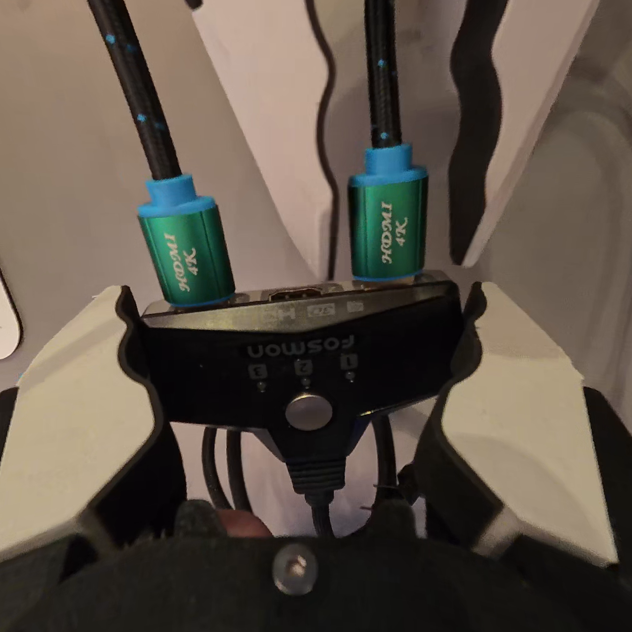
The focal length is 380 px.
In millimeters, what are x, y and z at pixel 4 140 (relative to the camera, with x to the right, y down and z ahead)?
(-221, -124, 252)

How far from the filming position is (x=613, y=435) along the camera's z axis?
0.074 m

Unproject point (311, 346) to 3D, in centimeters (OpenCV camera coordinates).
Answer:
(-0.2, 0.8, 10.4)

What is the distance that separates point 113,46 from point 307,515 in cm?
32.1

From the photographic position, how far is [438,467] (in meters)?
0.070

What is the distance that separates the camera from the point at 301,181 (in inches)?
3.28

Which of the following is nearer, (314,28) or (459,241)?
(314,28)

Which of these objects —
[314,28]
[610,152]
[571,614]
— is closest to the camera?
[571,614]

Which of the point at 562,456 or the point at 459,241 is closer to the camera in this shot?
the point at 562,456

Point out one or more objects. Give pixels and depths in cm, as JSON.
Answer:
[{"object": "switch", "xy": [301, 363], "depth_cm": 10.6}]

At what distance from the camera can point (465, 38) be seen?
82mm

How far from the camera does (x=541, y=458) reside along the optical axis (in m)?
0.069

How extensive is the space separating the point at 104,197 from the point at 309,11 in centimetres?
24.0

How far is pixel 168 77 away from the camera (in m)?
0.230

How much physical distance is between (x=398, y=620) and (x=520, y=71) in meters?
0.095

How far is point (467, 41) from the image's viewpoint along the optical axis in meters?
0.081

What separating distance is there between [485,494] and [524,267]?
0.693 ft

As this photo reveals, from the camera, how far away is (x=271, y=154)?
81 millimetres
